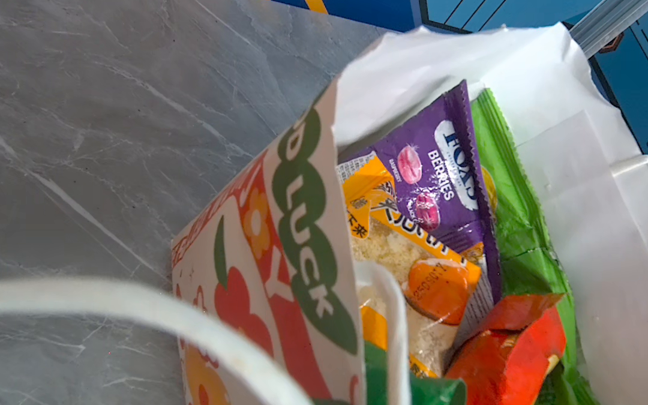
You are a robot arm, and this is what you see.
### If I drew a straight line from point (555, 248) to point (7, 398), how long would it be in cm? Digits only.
33.6

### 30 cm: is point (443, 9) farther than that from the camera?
yep

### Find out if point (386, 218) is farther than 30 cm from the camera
nope

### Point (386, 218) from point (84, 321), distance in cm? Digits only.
23.8

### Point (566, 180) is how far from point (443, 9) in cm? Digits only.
48.3

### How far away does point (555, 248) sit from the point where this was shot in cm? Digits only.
19.6

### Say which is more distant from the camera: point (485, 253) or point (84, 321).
point (84, 321)

